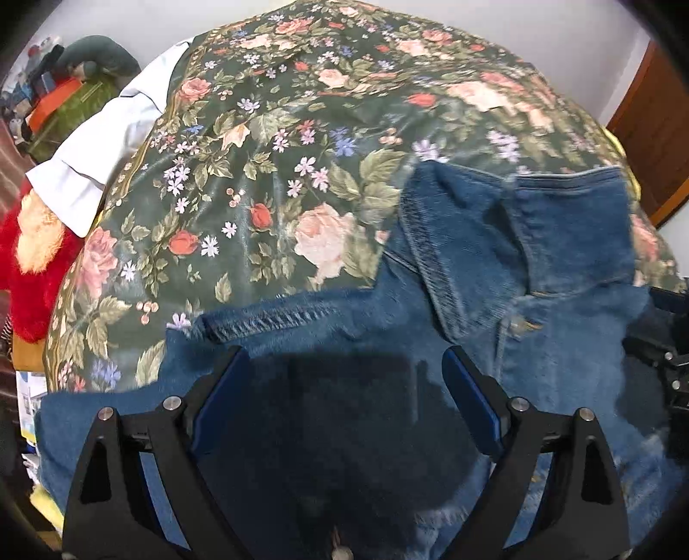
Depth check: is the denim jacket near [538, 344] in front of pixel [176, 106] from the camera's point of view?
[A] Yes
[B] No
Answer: [A] Yes
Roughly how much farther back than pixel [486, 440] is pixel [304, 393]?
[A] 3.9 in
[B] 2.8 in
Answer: [B] 2.8 in
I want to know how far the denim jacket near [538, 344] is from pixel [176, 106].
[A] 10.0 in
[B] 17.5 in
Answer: [B] 17.5 in
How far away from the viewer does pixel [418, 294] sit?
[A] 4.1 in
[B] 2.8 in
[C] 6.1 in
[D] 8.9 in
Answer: [C] 6.1 in
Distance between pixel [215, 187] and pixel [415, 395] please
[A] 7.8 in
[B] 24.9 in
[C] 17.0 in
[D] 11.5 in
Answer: [A] 7.8 in
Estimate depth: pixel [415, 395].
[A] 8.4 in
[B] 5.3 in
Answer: [B] 5.3 in
